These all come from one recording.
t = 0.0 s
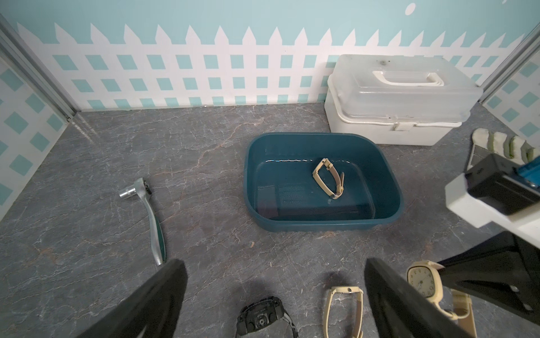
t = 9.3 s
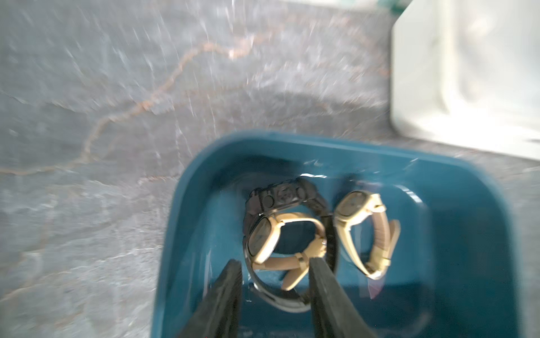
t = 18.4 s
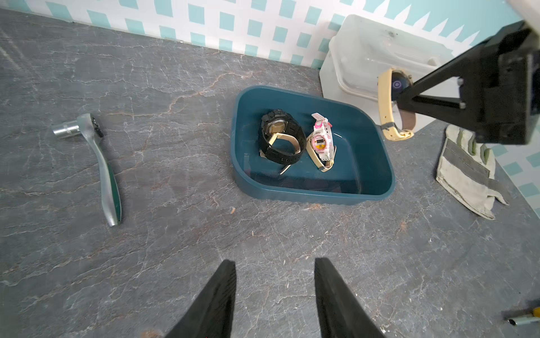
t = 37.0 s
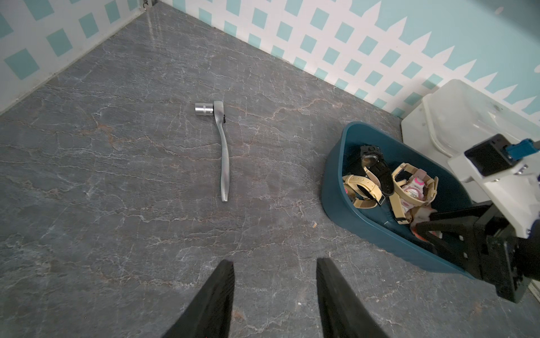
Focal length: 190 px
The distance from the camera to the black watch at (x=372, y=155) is 31cm.
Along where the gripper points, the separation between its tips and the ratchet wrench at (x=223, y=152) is 17cm.
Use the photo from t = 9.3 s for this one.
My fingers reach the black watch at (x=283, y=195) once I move 1cm right, 1cm up and 5cm forward.
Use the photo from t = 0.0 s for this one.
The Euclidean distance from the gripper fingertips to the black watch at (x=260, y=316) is 16cm.
